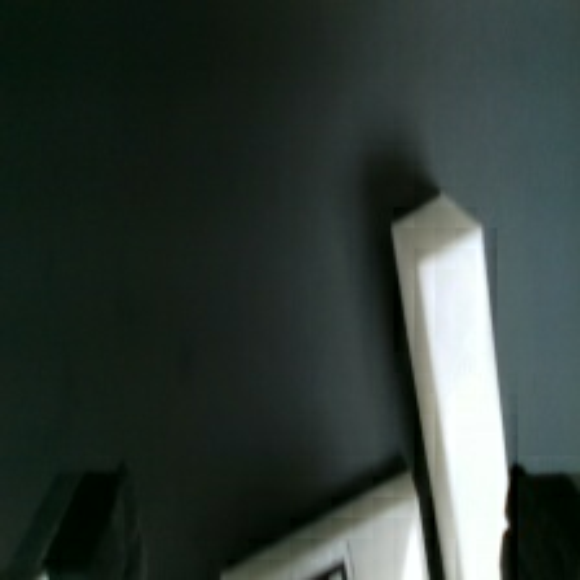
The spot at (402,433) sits 6.8in from the camera.
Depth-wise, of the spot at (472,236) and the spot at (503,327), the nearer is the spot at (472,236).
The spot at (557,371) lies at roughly 6.8in from the camera.
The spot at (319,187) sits 6.0in from the camera.
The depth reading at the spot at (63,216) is 5.9in.
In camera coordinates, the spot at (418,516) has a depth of 6.7in.
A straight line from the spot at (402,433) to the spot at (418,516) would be 0.8in long.
